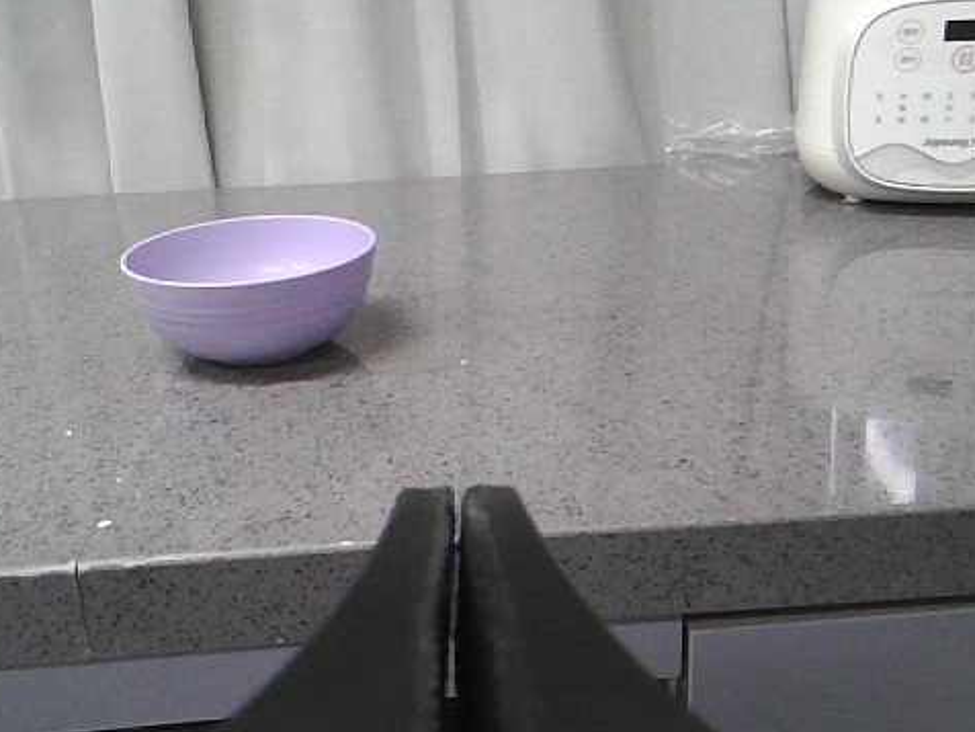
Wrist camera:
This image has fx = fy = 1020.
1. How far forward, along the gripper's axis, is the lavender bowl from the tips of the jaws, in millimetres? Roughly is fine.
Roughly 351 millimetres ahead of the tips.
2. Find the left/right offset of the lavender bowl relative to the tips of the gripper. I need it in millimetres. Roughly is fine.
It comes to 100 millimetres left.
